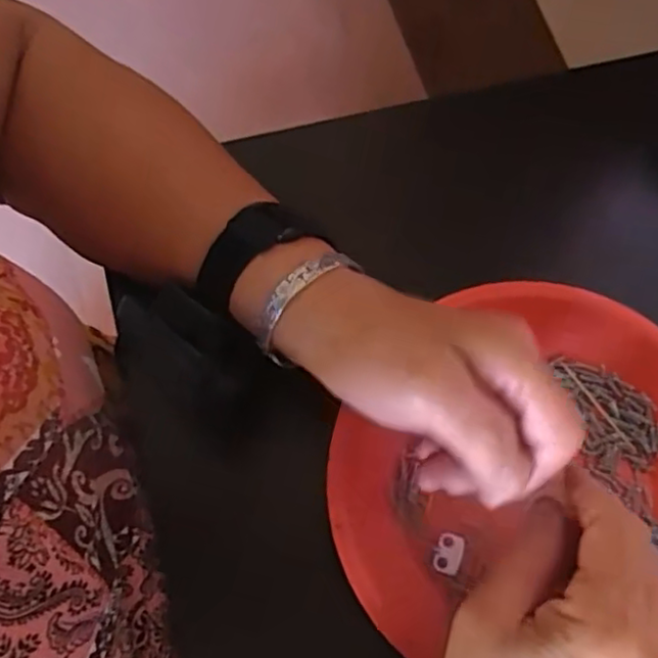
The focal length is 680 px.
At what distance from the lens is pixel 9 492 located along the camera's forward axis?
0.828 ft

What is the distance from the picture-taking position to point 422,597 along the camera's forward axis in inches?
12.03

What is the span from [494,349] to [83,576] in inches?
7.09

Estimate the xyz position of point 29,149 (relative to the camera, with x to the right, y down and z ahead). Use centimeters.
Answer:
(-14.5, -8.5, 34.8)

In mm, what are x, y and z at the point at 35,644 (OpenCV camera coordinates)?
(-103, 112, 239)

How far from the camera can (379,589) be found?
29.9cm

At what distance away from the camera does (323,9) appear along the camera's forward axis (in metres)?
1.45

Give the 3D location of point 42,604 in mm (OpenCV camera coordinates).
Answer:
(-103, 101, 245)

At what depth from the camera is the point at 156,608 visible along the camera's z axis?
1.034 ft

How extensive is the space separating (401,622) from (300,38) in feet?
4.61

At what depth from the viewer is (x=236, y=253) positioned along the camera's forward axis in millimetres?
285

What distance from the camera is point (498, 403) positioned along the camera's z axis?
24.5 centimetres

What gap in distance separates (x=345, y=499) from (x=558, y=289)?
0.15 meters

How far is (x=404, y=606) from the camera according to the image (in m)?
0.30

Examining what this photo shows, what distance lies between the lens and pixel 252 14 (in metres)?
1.49

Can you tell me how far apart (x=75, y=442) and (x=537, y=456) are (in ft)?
0.61
